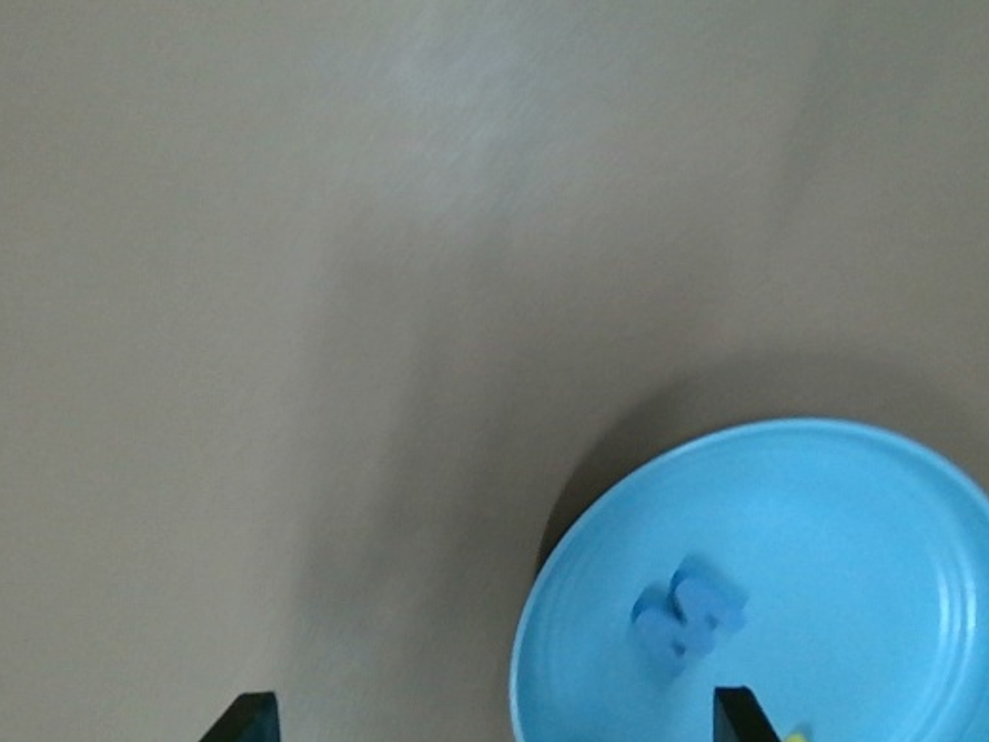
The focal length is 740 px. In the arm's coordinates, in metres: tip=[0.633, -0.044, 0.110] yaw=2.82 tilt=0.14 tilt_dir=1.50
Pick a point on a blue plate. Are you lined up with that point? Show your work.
Blue plate: pixel (872, 567)
Spot straight below the gripper: (504, 513)
Offset right in the picture ≈ 0.143 m
Offset up in the picture ≈ -0.026 m
Picture right, in the arm's axes = (cos(yaw), sin(yaw)) = (cos(2.82), sin(2.82)) = (-0.949, 0.316)
Picture up, in the arm's axes = (-sin(yaw), cos(yaw)) = (-0.316, -0.949)
Move = offset right * picture right + offset up * picture up = 0.143 * (-0.949, 0.316) + (-0.026) * (-0.316, -0.949) = (-0.127, 0.070) m
Goal = tip + move = (0.633, -0.044) + (-0.127, 0.070) = (0.506, 0.026) m
Length of the move = sqrt((-0.127)^2 + 0.070^2) = 0.145 m
Lined up (within 0.02 m)? 0.145 >= 0.02, so no
